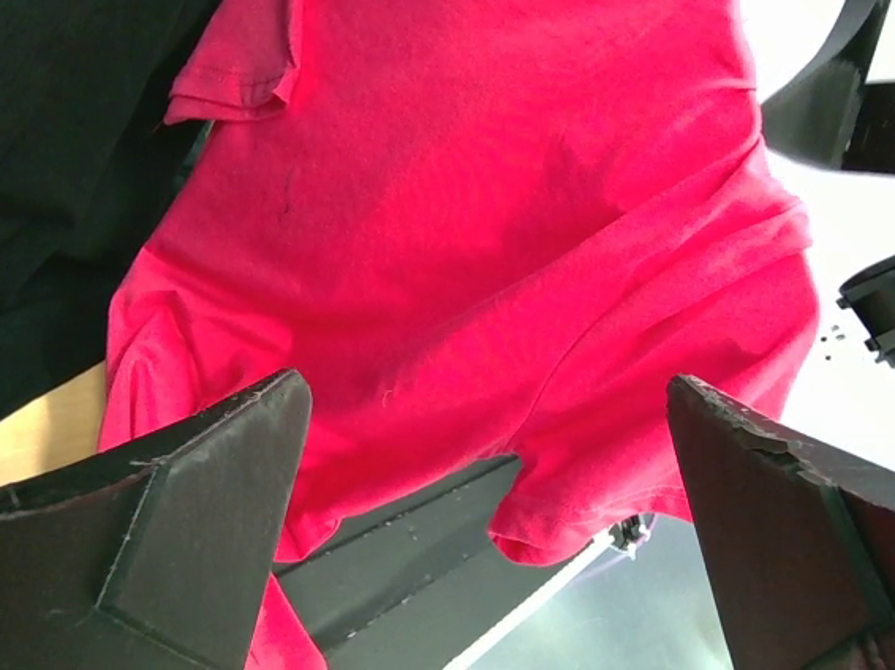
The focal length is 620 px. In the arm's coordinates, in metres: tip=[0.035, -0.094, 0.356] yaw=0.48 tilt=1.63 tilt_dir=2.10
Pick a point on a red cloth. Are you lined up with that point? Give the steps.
Red cloth: at (484, 203)
Where the gripper would land if it went straight down: (103, 667)
Error right in the image ≈ 0.036 m
Error up in the image ≈ 0.157 m
Image right, in the arm's axes = (cos(yaw), sin(yaw)) = (cos(0.48), sin(0.48)) = (0.887, 0.462)
Image up, in the arm's axes = (-sin(yaw), cos(yaw)) = (-0.462, 0.887)
Move = error right · image right + error up · image up = 0.036 · (0.887, 0.462) + 0.157 · (-0.462, 0.887) = (-0.041, 0.156) m
Target = tip + move = (0.035, -0.094) + (-0.041, 0.156) = (-0.006, 0.062) m
Length of the move = √((-0.041)² + 0.156²) = 0.161 m
Lined up (within 0.02 m)? 0.161 ≥ 0.02, so no
